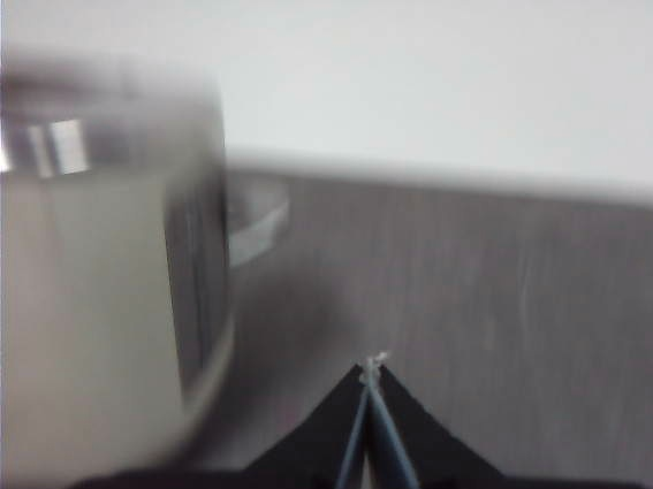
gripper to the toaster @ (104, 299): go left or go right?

left

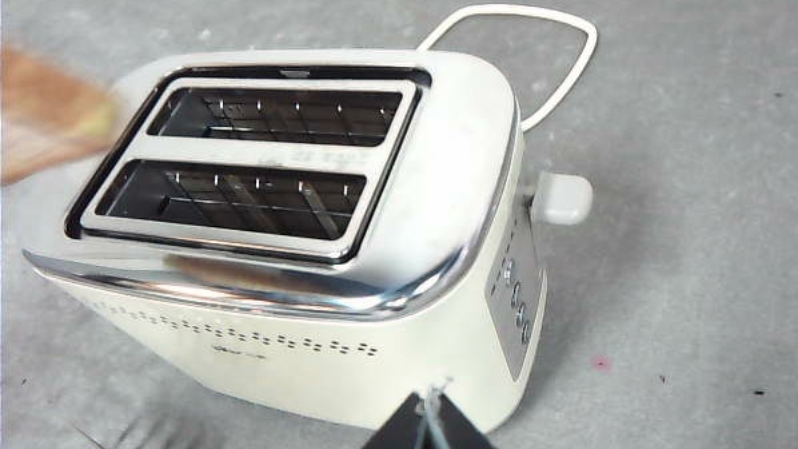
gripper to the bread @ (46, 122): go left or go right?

left

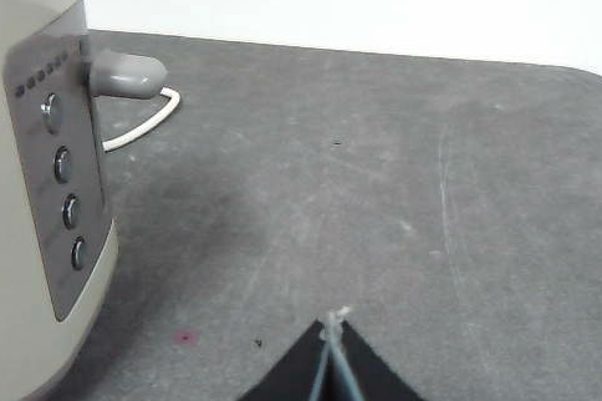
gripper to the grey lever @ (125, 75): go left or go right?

left

